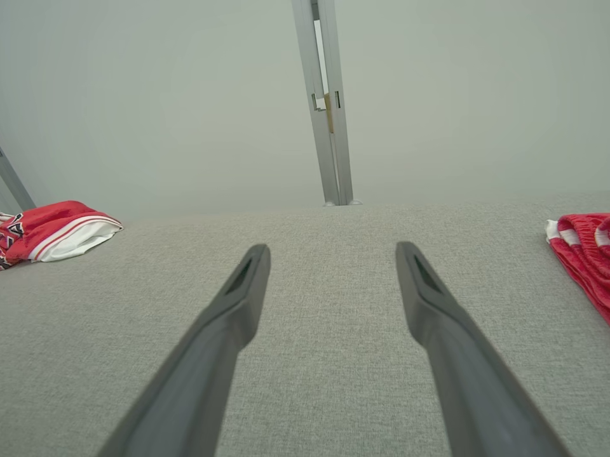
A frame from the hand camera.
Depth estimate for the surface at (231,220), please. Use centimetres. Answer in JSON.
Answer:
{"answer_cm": 50.2}
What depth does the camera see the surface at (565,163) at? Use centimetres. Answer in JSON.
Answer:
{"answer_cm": 63.4}
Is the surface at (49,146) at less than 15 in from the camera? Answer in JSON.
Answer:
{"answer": false}
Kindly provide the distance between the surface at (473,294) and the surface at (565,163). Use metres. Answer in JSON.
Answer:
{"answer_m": 0.586}
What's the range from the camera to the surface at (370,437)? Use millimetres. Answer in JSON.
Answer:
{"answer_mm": 191}
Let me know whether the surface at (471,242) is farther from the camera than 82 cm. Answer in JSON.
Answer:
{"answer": false}
